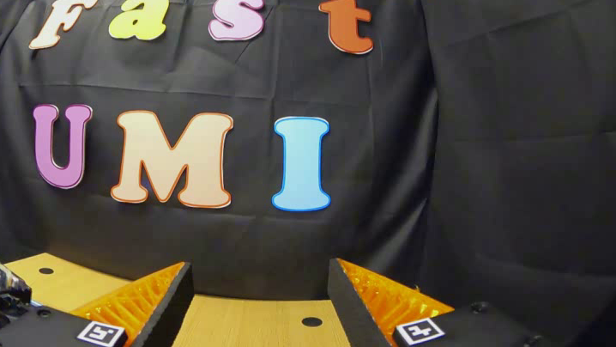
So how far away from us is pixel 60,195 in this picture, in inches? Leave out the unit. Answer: 25.5
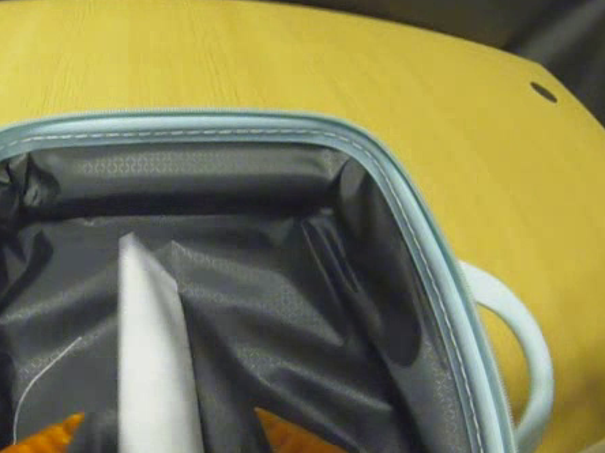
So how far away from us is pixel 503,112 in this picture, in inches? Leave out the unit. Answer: 19.9
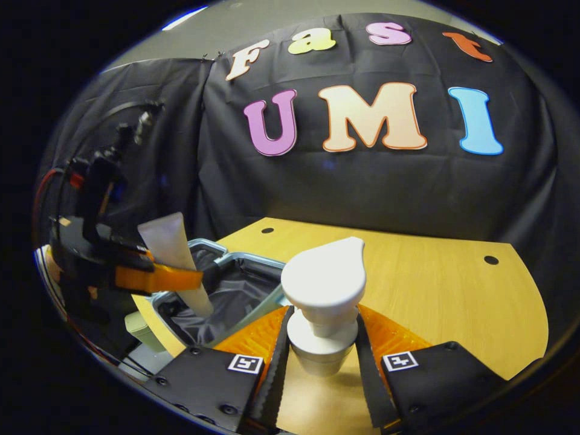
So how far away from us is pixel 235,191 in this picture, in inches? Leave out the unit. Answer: 41.2
